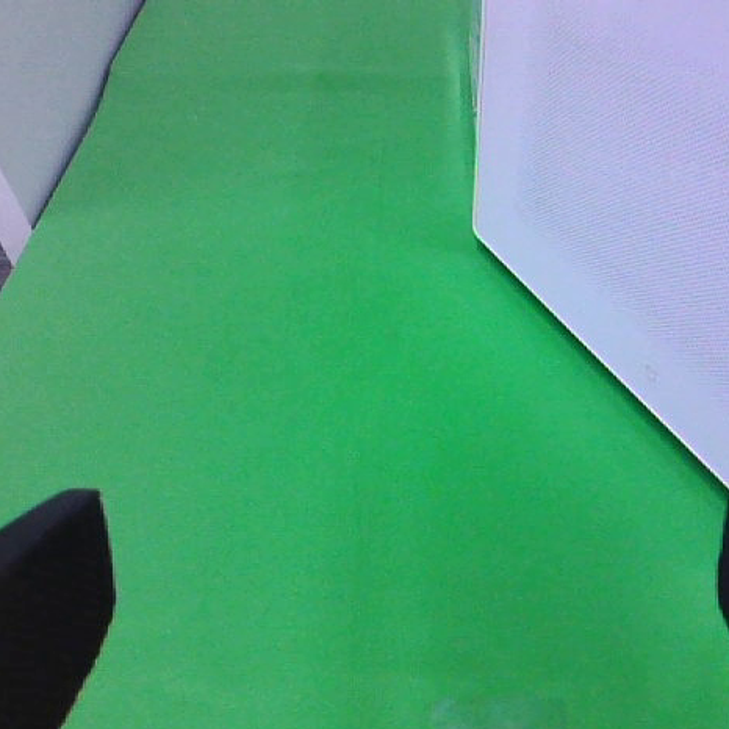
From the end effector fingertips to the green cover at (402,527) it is 295 mm.
